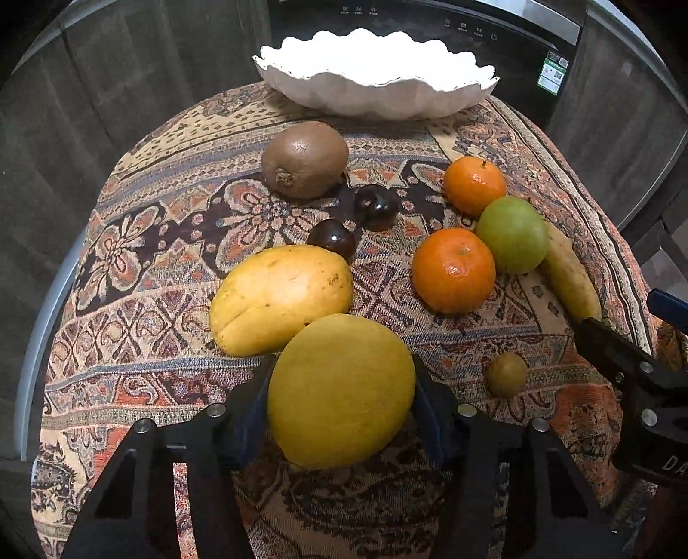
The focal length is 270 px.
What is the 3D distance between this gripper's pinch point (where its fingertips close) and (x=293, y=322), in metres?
0.034

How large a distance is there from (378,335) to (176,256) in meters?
0.151

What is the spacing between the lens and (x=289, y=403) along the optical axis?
0.266 feet

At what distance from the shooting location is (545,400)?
0.111 meters

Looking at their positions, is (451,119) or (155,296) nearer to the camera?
(155,296)

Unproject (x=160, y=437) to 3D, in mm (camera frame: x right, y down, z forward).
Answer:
(-57, 46, 60)

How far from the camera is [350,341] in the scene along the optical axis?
0.294 feet

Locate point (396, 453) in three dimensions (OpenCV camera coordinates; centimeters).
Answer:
(2.7, 7.7, 10.8)

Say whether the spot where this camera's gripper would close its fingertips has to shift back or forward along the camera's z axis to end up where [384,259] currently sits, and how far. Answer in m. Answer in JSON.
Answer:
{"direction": "forward", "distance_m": 0.025}

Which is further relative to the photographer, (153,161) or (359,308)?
(153,161)

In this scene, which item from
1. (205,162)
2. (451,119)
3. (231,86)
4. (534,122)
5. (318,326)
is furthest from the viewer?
(231,86)

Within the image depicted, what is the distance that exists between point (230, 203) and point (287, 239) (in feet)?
0.203

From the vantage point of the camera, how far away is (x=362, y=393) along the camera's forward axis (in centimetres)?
8.0

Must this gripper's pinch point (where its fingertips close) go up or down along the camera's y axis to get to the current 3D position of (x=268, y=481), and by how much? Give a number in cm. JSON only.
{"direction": "down", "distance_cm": 5.8}

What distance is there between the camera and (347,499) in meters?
0.097

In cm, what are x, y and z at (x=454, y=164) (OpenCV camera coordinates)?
(8.0, -9.0, 15.9)

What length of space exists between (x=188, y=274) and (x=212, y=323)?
55 millimetres

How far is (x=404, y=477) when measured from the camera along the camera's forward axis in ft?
0.332

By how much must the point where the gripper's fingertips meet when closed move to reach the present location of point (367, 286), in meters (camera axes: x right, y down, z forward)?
(0.016, -0.038, 0.019)

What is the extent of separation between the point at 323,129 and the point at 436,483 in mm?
219

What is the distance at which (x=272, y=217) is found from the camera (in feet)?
0.573

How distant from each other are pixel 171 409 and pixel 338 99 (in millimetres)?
256

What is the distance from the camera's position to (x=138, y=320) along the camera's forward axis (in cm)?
14.0

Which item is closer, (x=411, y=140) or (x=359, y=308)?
(x=359, y=308)

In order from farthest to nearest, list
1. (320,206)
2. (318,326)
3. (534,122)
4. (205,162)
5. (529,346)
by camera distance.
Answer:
(534,122), (205,162), (320,206), (529,346), (318,326)

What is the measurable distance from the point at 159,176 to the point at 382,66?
23.5 cm

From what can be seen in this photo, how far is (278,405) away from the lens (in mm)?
83
